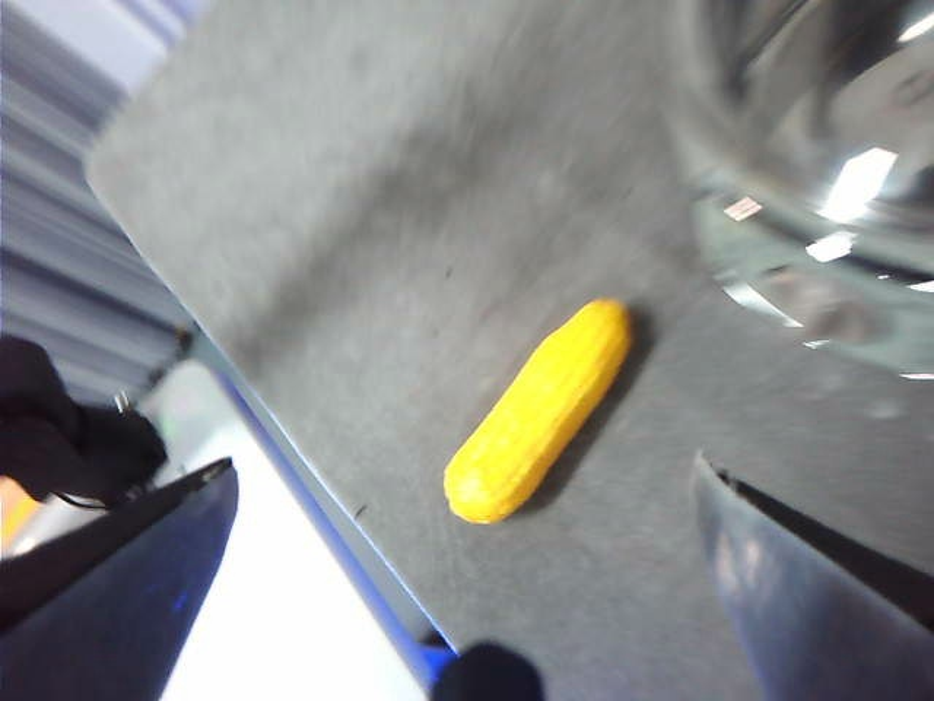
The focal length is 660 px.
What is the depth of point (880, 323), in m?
0.222
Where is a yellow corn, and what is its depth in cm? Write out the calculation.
Pixel: (501, 463)
Opposite edges: (461, 516), (623, 305)
Apparent size = √((623 - 461)² + (516 - 305)²) = 266 px
True size ≈ 13.7 cm
Distance from the camera = focal length · true size / apparent size = 660 · 13.7 / 266 = 34.0 cm
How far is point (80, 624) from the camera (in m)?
0.083
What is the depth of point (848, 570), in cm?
9.1
